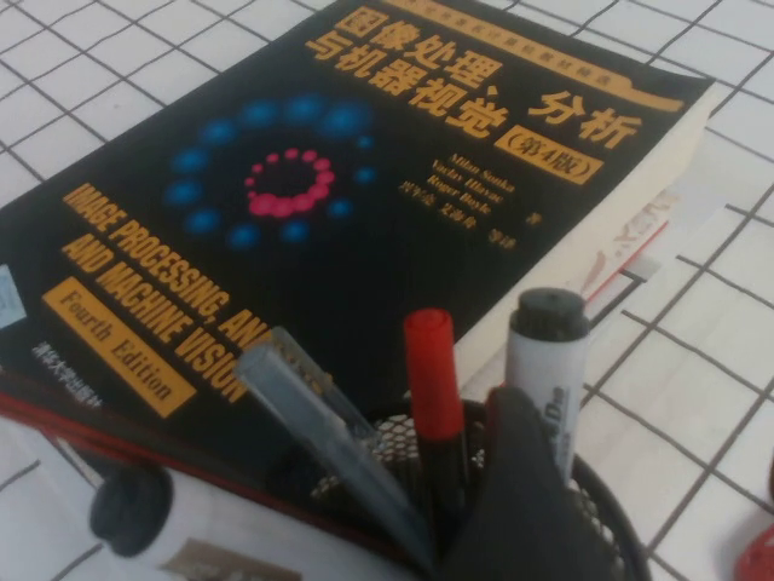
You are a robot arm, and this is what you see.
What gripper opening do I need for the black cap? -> In reality, the black cap is 1.3cm wide.
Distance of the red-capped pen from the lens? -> The red-capped pen is at a depth of 13.7cm.
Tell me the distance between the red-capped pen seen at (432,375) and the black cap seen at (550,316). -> Measured in 3D, the distance from the red-capped pen to the black cap is 2.5cm.
